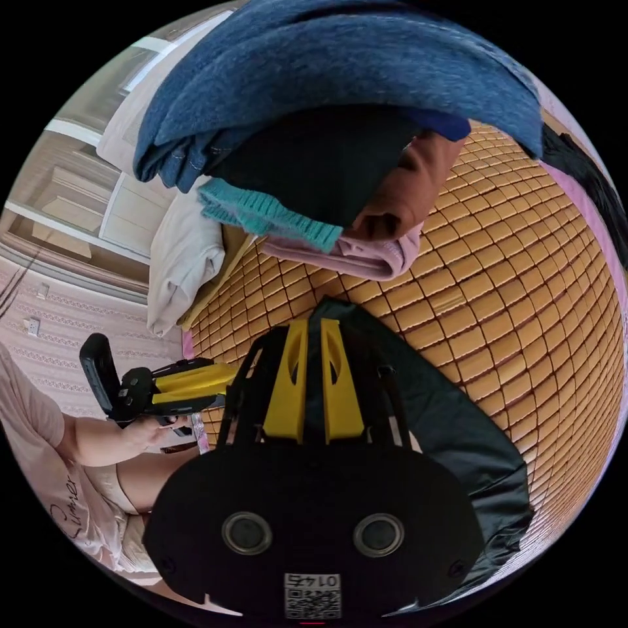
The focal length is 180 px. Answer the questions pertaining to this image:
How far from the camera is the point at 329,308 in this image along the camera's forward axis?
22.2cm
